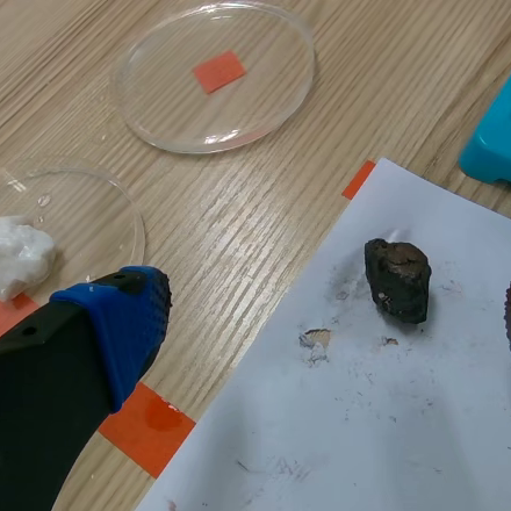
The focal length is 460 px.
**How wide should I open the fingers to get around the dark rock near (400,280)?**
The dark rock near (400,280) is roughly 19 mm across.

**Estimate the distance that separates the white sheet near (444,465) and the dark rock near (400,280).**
The vector from the white sheet near (444,465) to the dark rock near (400,280) has a length of 54 mm.

